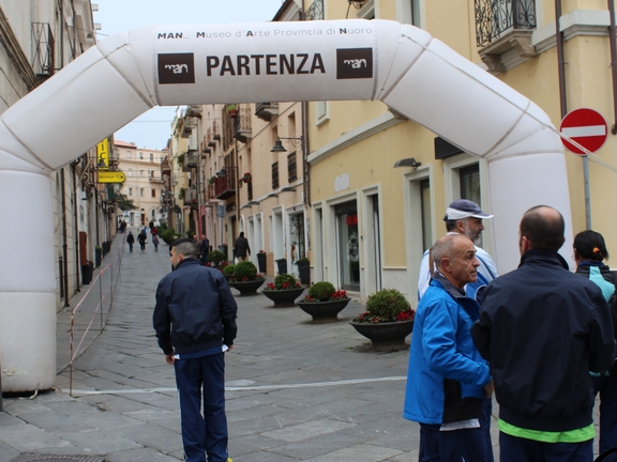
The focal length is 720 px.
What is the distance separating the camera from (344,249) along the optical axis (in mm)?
18189

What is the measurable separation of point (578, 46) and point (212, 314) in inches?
237

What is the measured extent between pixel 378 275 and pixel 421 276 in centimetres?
1179

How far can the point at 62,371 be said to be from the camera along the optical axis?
8.99 metres

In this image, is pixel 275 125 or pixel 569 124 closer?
pixel 569 124

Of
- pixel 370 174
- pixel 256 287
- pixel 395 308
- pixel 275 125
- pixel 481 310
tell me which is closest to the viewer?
pixel 481 310

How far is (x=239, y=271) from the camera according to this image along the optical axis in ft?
64.6

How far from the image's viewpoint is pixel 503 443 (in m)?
3.02

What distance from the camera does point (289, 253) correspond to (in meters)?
23.6

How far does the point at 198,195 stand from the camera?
166 ft

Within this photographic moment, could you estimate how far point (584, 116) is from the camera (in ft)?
24.6

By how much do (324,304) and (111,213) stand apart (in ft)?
183

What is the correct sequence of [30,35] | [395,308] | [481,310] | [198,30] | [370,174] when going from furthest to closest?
[370,174] → [30,35] → [395,308] → [198,30] → [481,310]

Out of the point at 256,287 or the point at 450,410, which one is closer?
the point at 450,410

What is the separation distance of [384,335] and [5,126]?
5.48 metres

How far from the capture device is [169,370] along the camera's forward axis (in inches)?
362

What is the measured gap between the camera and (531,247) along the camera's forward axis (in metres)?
3.03

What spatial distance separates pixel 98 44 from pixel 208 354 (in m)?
3.77

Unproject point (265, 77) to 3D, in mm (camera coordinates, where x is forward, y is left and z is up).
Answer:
(7257, 438, 1547)

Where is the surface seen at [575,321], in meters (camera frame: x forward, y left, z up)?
(2.80, -1.04, -0.35)

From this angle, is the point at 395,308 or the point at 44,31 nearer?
the point at 395,308

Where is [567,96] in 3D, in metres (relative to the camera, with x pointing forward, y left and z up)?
(8.88, -3.16, 1.64)

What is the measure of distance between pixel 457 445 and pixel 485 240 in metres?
7.92
